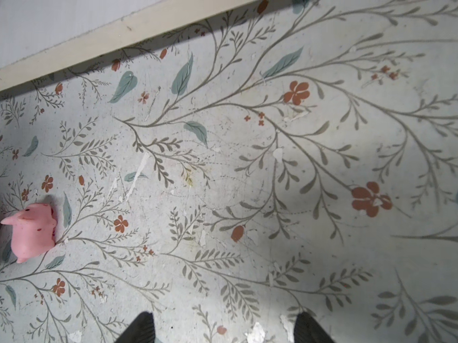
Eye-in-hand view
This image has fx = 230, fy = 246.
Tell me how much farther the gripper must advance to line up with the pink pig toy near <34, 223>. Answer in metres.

Approx. 0.106 metres

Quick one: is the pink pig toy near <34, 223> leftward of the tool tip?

Yep

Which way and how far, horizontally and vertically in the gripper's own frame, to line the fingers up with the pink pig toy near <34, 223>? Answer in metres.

0.164 metres left / 0.022 metres down

